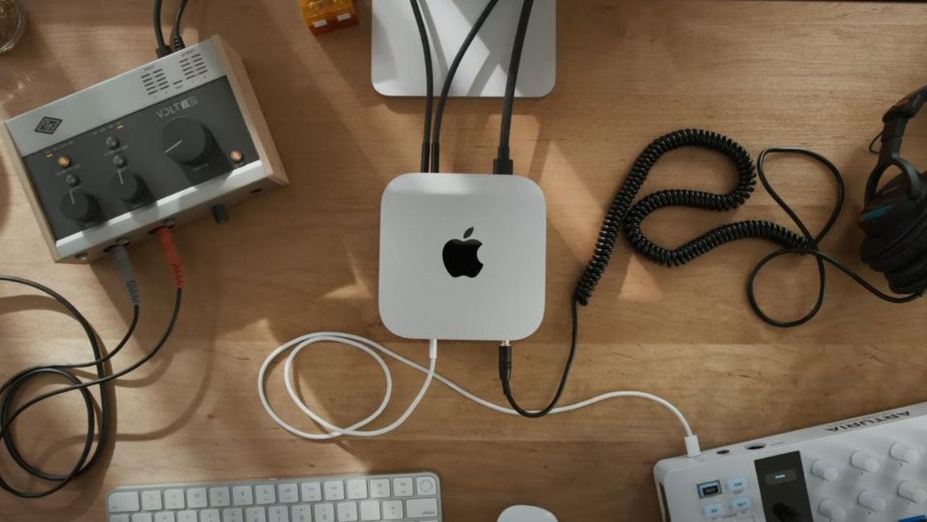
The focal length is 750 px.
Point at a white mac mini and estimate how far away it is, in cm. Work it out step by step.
Position in the image: (463, 257)
Opposite edges: (379, 282), (546, 230)
Apparent span = sqrt((546 - 379)^2 + (282 - 230)^2) = 175 px
True span: about 13.3 cm
Depth = focal length * true span / apparent span = 750 * 13.3 / 175 = 57.0 cm
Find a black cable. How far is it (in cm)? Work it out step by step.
Position in the image: (719, 234)
Opposite edges: (609, 208), (916, 295)
Apparent span = sqrt((916 - 609)^2 + (295 - 208)^2) = 319 px
True span: about 25.8 cm
Depth = focal length * true span / apparent span = 750 * 25.8 / 319 = 60.7 cm
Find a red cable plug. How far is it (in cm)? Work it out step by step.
Position in the image: (171, 254)
Opposite edges: (162, 227), (182, 287)
Apparent span = sqrt((182 - 162)^2 + (287 - 227)^2) = 63 px
True span: about 5.0 cm
Depth = focal length * true span / apparent span = 750 * 5.0 / 63 = 59.5 cm
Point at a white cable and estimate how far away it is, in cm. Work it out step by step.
Position in the image: (416, 401)
Opposite edges: (258, 374), (687, 420)
Apparent span = sqrt((687 - 258)^2 + (420 - 374)^2) = 431 px
True span: about 35.0 cm
Depth = focal length * true span / apparent span = 750 * 35.0 / 431 = 60.9 cm
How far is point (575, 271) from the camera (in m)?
0.61
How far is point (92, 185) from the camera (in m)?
0.57
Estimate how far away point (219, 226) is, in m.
0.62
